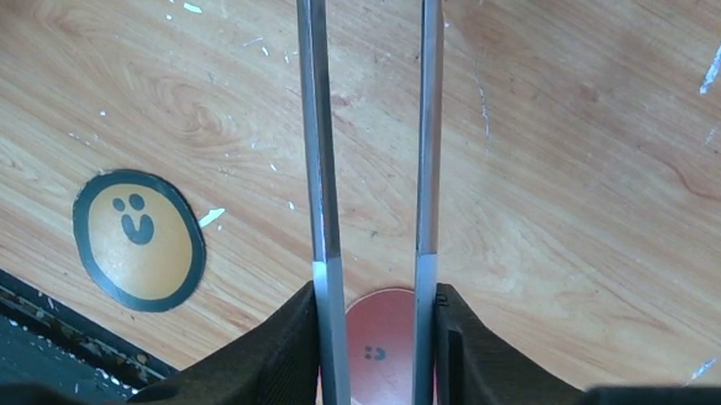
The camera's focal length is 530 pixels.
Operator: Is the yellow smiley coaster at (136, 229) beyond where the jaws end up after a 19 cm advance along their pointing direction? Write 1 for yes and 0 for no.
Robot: 0
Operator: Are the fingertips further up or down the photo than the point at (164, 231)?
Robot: down
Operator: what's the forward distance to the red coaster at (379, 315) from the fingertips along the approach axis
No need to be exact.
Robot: 6 cm
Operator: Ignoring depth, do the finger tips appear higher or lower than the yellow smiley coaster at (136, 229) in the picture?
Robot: lower
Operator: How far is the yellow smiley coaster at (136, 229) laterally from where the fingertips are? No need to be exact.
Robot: left: 14 cm
